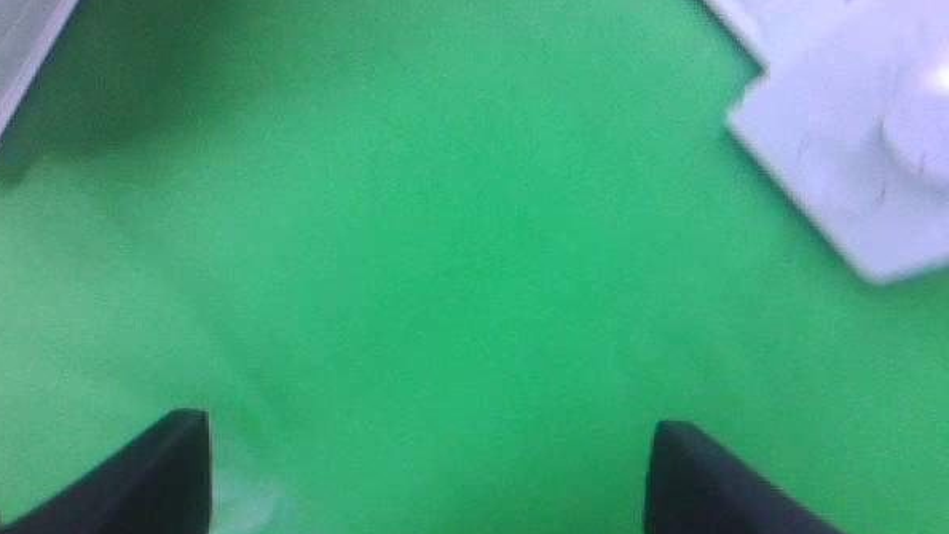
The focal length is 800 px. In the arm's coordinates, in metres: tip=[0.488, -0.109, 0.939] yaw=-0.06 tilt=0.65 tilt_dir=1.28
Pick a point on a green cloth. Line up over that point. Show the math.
Green cloth: at (391, 190)
Where the gripper would land: (346, 476)
Gap right in the image ≈ 0.015 m
Gap up in the image ≈ 0.110 m
Image right, in the arm's axes = (cos(yaw), sin(yaw)) = (cos(-0.06), sin(-0.06)) = (0.998, -0.060)
Image up, in the arm's axes = (-sin(yaw), cos(yaw)) = (0.060, 0.998)
Move = gap right · image right + gap up · image up = 0.015 · (0.998, -0.060) + 0.110 · (0.060, 0.998) = (0.022, 0.109) m
New position = tip + move = (0.488, -0.109) + (0.022, 0.109) = (0.510, 0.000) m
Distance to move = √(0.022² + 0.109²) = 0.111 m
Lined up before the move (within 0.02 m)? 0.111 ≥ 0.02, so no
